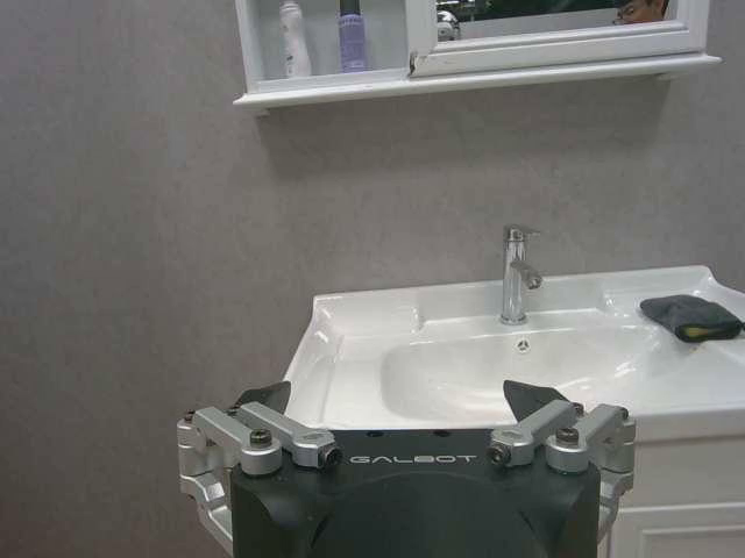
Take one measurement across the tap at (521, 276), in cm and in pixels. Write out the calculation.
Physical size ≈ 19.1 cm
Endpoints: (520, 324), (524, 227)
Size in the image = √((524 − 520)² + (324 − 227)²) = 97 px
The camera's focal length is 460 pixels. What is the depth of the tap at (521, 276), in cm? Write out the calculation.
Depth = focal length × physical size ÷ size in the image = 460 × 19.1 ÷ 97 = 90.6 cm
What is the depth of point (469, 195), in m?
0.902
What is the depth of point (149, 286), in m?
0.960
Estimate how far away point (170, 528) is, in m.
1.114
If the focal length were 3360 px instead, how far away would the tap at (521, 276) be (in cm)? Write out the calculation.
Depth = focal length × physical size ÷ size in the image = 3360 × 19.1 ÷ 97 = 661.6 cm
